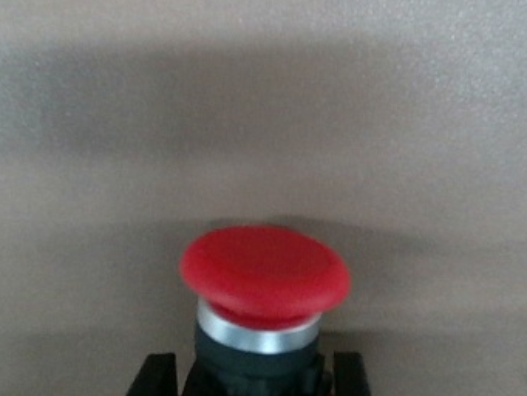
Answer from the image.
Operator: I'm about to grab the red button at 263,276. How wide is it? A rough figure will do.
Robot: 36 millimetres
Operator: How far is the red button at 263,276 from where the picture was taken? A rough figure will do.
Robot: 126 millimetres
